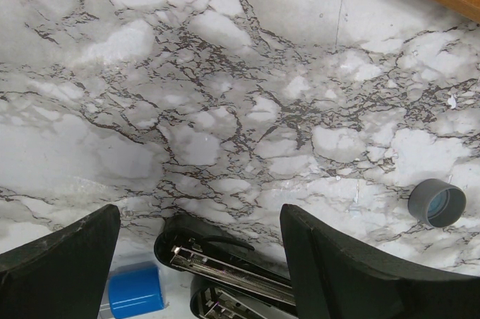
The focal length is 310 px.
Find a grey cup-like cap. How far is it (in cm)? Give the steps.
Pixel: (436, 200)
Edge pixels: (411, 193), (462, 213)
Apparent span = sqrt((462 - 411)^2 + (213 - 193)^2) = 55 px
True span ≈ 3.7 cm
Distance = focal length * true span / apparent span = 310 * 3.7 / 55 = 20.9 cm
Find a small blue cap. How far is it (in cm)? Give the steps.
Pixel: (135, 286)
Edge pixels: (109, 299), (159, 286)
Apparent span = sqrt((159 - 109)^2 + (299 - 286)^2) = 52 px
True span ≈ 3.1 cm
Distance = focal length * true span / apparent span = 310 * 3.1 / 52 = 18.5 cm
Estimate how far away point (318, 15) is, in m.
0.174
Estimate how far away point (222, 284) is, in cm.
18.7
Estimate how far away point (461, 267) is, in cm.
25.3
